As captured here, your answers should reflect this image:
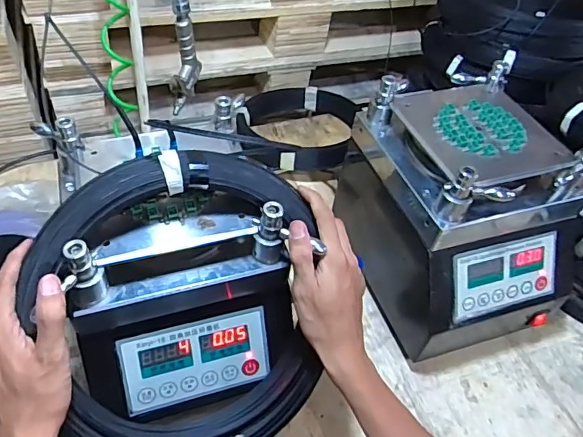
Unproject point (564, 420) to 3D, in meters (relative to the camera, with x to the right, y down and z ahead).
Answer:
(0.359, 0.265, 0.667)

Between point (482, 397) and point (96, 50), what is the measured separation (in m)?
0.838

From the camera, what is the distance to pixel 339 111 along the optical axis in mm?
1045

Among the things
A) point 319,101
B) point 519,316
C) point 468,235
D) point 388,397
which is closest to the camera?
point 388,397

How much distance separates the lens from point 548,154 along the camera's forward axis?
600 millimetres

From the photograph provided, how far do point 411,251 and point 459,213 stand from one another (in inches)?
7.44

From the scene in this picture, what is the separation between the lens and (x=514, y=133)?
59.9cm

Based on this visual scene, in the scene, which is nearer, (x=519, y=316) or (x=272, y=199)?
(x=272, y=199)

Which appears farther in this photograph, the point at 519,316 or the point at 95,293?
the point at 519,316

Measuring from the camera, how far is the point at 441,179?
0.579 meters

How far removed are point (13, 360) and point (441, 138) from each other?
501 mm

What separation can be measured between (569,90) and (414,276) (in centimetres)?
38.2

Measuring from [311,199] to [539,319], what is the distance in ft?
1.388

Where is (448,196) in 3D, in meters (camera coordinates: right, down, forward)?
(0.172, -0.025, 0.534)

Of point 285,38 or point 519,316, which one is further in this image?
point 285,38

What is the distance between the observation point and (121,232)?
43.9 centimetres

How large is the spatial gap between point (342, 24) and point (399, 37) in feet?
0.507

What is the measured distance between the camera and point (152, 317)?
543 millimetres

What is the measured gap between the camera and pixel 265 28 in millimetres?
1016

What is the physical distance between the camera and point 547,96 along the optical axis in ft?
2.520

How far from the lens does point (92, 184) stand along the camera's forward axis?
40.8 cm

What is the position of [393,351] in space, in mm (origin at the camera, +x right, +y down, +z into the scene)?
(145, 189, 701)

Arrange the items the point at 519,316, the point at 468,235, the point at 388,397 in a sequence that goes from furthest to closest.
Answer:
the point at 468,235, the point at 519,316, the point at 388,397
